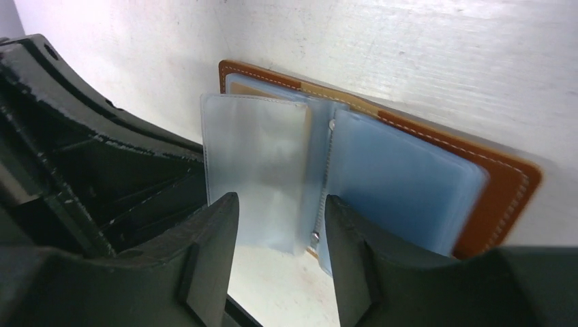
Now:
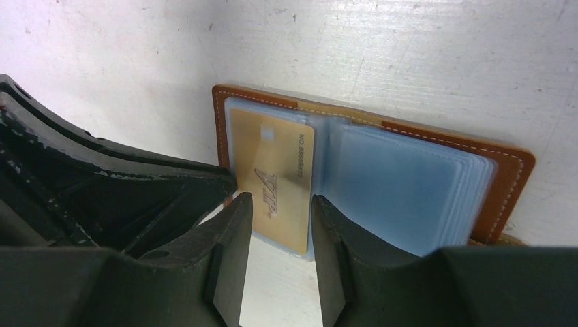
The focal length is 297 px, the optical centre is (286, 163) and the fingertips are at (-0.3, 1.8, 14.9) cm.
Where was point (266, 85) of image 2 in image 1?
[274, 64]
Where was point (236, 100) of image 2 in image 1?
[239, 76]
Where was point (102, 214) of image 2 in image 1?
[100, 180]
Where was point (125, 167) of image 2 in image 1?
[125, 136]
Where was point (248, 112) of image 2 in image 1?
[247, 86]
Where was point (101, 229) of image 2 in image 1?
[94, 194]
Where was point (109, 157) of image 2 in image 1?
[115, 125]
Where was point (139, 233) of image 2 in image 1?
[133, 207]
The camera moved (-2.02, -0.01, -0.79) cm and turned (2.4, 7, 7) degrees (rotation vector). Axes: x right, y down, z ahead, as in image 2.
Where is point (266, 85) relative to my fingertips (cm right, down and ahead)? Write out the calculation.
Match in image 1: (274, 64)
Lens distortion: small
Without the rotation = (274, 64) rotated by (-2.4, -7, -7) degrees = (226, 81)
Shift in x = 226 - 266 = -40 px
Pixels from centre = 226 - 286 = -60 px
Depth = (focal length * move right - pixels from centre * move ahead) / shift = (297 * (-2.02) - (-60) * (-0.79)) / (-40) = (-599.94 - 47.4) / (-40) = -647.34 / (-40) = 16.2 cm
Right of the camera = (x - centre x) * depth / focal length = (266 - 286) * 16.2 / 297 = -1.1 cm
Down from the camera = (y - centre y) * depth / focal length = (85 - 163) * 16.2 / 297 = -4.3 cm
From the fingertips = (right, down, depth) - fingertips = (-1.1, -4.3, 16.2) - (-0.3, 1.8, 14.9) = (-0.8, -6.1, 1.3) cm
Would closing now pinch that exact spot? no
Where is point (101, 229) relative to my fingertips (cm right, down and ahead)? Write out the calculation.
Match in image 1: (94, 194)
Lens distortion: small
Without the rotation = (94, 194) rotated by (-2.4, -7, -7) degrees = (43, 238)
Shift in x = 43 - 101 = -58 px
Pixels from centre = 43 - 286 = -243 px
Depth = (focal length * move right - pixels from centre * move ahead) / shift = (297 * (-2.02) - (-243) * (-0.79)) / (-58) = (-599.94 - 191.97) / (-58) = -791.91 / (-58) = 13.7 cm
Right of the camera: about -8.7 cm
Down from the camera: about 3.1 cm
From the fingertips = (right, down, depth) - fingertips = (-8.7, 3.1, 13.7) - (-0.3, 1.8, 14.9) = (-8.4, 1.3, -1.2) cm
Would closing now pinch that exact spot? no
